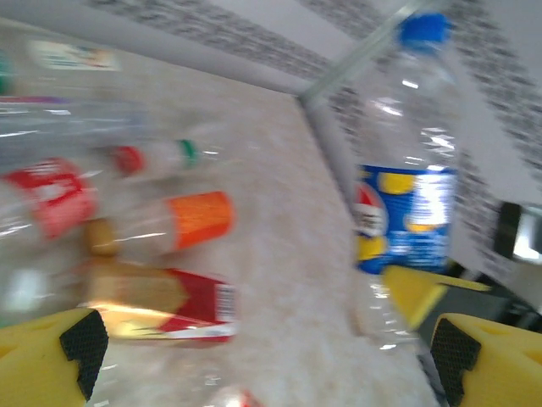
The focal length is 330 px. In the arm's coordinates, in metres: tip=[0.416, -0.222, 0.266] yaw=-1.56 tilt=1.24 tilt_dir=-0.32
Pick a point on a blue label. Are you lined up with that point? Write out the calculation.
Blue label: pixel (403, 205)
Spot straight below the gripper: (33, 405)
Error right in the picture ≈ 0.119 m
Error up in the picture ≈ 0.105 m
Picture right, in the arm's axes = (cos(yaw), sin(yaw)) = (cos(-1.56), sin(-1.56)) = (0.011, -1.000)
Picture up, in the arm's axes = (-sin(yaw), cos(yaw)) = (1.000, 0.011)
Move = error right * picture right + error up * picture up = 0.119 * (0.011, -1.000) + 0.105 * (1.000, 0.011) = (0.106, -0.118) m
Target = tip + move = (0.416, -0.222) + (0.106, -0.118) = (0.522, -0.340) m
Distance to move = sqrt(0.106^2 + (-0.118)^2) = 0.159 m
Lined up (within 0.02 m)? 0.159 >= 0.02, so no
